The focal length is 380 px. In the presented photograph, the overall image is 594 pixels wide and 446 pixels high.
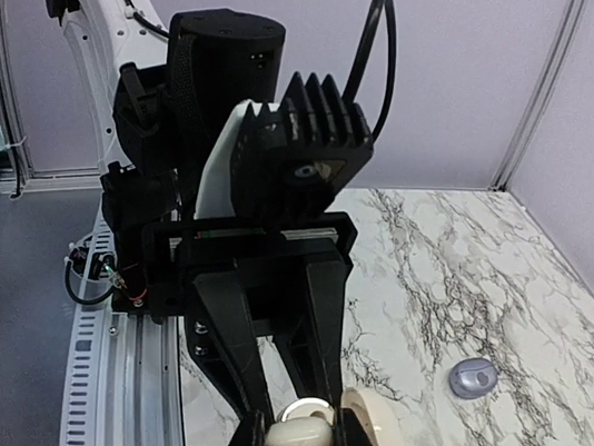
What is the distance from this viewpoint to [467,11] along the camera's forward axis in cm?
57.5

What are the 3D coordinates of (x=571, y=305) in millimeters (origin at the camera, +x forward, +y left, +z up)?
(537, -475, -139)

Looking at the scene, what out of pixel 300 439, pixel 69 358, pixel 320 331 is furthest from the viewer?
pixel 69 358

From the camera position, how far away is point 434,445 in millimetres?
343

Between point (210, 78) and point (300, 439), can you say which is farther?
point (210, 78)

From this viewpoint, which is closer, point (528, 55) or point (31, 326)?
point (31, 326)

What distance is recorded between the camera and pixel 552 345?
1.531ft

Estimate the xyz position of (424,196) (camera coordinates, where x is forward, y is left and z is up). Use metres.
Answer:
(0.709, -0.244, 0.052)

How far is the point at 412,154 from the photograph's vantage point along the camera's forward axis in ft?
2.50

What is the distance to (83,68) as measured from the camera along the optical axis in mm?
344

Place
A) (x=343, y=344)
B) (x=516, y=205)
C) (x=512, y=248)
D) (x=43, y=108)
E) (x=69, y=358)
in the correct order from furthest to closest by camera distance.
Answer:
1. (x=516, y=205)
2. (x=512, y=248)
3. (x=43, y=108)
4. (x=343, y=344)
5. (x=69, y=358)

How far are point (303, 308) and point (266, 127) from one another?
0.293 ft

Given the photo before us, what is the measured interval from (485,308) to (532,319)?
0.291 ft

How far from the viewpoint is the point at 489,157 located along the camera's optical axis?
2.682 ft

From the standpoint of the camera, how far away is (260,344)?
0.42 m

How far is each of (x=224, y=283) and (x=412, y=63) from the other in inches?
24.35

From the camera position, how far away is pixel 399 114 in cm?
69.1

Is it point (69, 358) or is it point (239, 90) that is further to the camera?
point (69, 358)

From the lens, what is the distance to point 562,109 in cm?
66.0

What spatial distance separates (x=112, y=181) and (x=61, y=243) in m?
0.20

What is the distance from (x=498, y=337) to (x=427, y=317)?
11.3 cm

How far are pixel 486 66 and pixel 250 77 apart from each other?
2.186 ft

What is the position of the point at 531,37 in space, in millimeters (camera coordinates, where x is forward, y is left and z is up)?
(628, -483, 387)
